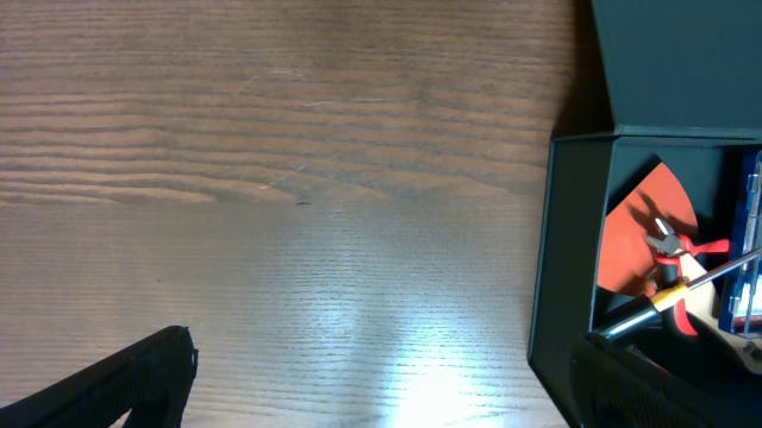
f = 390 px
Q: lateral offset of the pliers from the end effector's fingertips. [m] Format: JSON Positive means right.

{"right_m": 0.195}

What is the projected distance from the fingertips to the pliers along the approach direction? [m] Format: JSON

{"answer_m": 0.152}

